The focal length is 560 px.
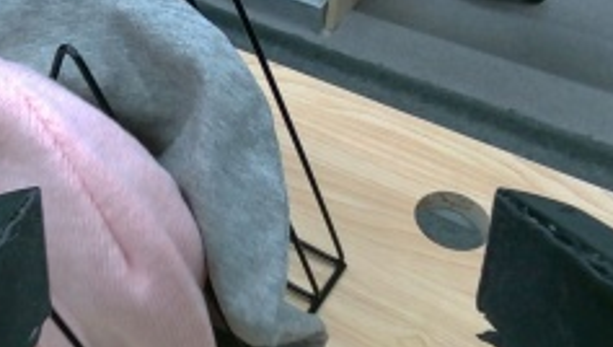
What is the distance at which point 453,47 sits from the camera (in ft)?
5.114

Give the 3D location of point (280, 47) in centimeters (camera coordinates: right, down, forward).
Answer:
(-7.3, -33.2, 150.3)

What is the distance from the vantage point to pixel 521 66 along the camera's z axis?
1.528m

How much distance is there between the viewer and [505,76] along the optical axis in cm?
149.5

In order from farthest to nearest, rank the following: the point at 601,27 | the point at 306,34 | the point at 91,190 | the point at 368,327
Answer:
the point at 601,27
the point at 306,34
the point at 368,327
the point at 91,190

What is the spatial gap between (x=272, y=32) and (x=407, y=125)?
1163mm

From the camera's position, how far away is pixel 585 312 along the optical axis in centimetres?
7.8

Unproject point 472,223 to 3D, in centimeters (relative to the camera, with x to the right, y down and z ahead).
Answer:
(10.7, 3.4, 39.3)

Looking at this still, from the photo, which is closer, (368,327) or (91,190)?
(91,190)

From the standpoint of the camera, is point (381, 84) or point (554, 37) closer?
point (381, 84)

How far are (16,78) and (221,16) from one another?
148.7 cm

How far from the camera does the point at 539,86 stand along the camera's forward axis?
1473 millimetres

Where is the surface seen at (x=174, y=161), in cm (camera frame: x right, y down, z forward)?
(-5.1, -0.4, 21.1)

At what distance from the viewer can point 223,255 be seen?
21.0 centimetres

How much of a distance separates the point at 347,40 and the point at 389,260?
125.6 centimetres

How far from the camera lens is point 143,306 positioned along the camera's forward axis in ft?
0.622

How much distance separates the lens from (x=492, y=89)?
145.3cm

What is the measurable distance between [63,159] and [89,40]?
6.9 centimetres

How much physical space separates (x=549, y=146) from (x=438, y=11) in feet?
1.805

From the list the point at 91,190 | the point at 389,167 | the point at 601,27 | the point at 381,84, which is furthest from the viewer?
the point at 601,27

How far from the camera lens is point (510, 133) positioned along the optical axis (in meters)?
1.353

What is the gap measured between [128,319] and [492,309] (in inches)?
5.39

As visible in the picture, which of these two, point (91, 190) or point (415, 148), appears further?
point (415, 148)
